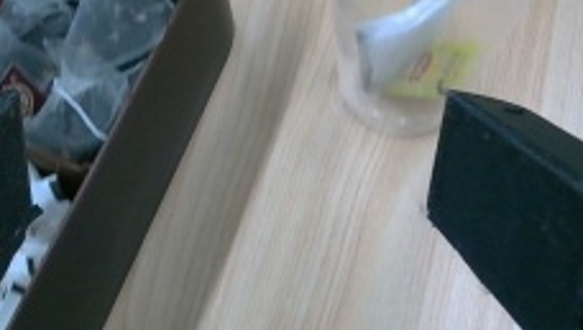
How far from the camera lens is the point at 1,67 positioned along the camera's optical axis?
173mm

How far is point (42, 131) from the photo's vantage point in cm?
17.2

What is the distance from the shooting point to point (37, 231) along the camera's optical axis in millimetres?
171

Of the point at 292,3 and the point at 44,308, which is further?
the point at 292,3

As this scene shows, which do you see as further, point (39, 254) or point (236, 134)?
point (236, 134)

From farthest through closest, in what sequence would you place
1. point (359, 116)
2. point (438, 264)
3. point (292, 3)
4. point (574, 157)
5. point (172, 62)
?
point (292, 3)
point (359, 116)
point (438, 264)
point (172, 62)
point (574, 157)

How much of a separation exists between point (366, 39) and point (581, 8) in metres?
0.117

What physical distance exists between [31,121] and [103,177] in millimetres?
36

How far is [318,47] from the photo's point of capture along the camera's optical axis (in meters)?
0.251

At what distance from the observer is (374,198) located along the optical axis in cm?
22.1

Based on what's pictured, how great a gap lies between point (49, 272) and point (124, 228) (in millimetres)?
44

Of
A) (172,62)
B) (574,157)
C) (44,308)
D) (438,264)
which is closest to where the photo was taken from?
(574,157)

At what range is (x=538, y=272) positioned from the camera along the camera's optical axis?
8.5cm

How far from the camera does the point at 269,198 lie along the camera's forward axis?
222 mm

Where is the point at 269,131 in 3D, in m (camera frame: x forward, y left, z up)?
(0.234, 0.010, 0.014)

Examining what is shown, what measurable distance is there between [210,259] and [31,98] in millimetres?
89

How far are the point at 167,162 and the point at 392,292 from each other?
9.5 cm

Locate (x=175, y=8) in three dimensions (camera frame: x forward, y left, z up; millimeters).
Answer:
(181, 39, 53)

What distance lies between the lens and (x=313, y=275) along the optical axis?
209 millimetres

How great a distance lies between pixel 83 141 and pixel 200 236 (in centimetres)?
6.5

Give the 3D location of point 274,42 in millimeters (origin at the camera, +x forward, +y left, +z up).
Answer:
(254, 8, 56)

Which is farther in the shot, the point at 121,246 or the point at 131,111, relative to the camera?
the point at 121,246

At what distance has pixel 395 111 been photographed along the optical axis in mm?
221
